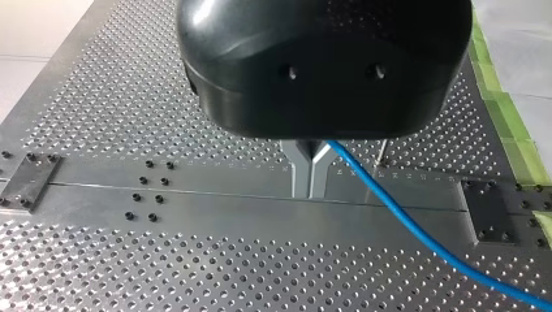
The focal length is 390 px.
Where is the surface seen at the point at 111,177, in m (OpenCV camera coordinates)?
(-0.238, 0.013, 0.558)

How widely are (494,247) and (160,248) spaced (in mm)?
416

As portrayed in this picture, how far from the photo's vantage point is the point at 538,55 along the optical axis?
80.1 centimetres

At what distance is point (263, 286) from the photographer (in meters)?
0.458

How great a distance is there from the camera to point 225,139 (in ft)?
2.009

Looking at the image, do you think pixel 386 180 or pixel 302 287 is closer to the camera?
pixel 302 287

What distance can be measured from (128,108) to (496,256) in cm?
58.1

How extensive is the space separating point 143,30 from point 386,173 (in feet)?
1.866

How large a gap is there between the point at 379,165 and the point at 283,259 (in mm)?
210

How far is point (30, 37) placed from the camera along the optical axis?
80.3 cm

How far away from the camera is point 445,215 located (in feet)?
1.740

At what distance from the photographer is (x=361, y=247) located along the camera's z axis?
0.495 metres

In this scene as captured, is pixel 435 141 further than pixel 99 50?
No

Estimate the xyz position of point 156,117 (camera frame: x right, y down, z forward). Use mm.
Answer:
(-200, -82, 641)

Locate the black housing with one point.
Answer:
(326, 59)

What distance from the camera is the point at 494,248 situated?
0.498 m

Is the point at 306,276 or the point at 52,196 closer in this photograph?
the point at 306,276

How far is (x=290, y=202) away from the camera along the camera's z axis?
1.762 feet
